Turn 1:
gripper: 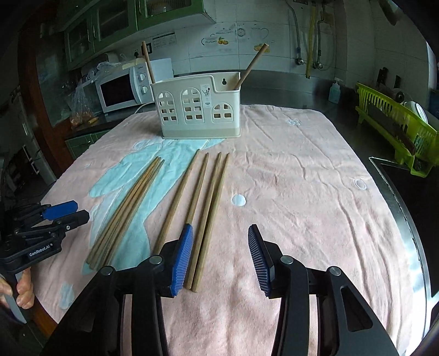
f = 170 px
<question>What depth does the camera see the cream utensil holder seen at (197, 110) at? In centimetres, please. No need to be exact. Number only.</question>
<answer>33</answer>
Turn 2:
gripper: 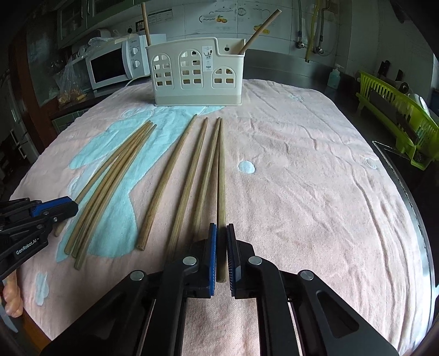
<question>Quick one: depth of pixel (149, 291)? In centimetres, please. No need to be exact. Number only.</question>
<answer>6</answer>
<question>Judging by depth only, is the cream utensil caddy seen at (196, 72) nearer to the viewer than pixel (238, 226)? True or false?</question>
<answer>false</answer>
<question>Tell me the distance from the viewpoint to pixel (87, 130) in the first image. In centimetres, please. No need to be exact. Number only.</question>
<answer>77</answer>
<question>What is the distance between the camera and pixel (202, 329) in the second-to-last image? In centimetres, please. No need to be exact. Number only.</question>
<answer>11</answer>
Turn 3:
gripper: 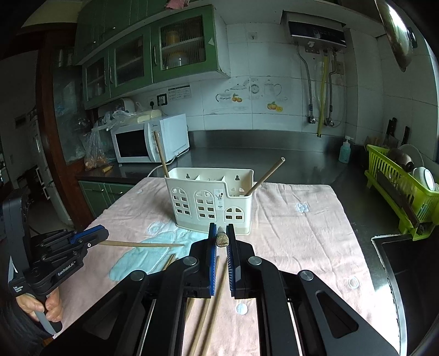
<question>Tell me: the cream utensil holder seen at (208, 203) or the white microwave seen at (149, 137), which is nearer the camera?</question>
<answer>cream utensil holder</answer>
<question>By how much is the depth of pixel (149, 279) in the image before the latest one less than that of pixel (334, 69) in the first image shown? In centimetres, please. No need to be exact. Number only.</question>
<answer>65</answer>
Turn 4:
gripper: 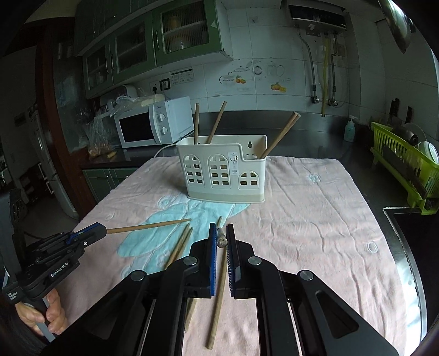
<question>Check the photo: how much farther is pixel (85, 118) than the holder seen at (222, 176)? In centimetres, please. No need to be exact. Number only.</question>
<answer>67</answer>
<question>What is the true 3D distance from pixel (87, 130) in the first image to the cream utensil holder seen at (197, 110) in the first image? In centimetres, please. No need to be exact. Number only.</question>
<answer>91</answer>
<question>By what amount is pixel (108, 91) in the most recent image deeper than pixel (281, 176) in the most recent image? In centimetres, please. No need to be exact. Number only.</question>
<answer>51</answer>
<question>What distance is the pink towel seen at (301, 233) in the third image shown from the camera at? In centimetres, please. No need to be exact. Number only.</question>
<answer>37</answer>
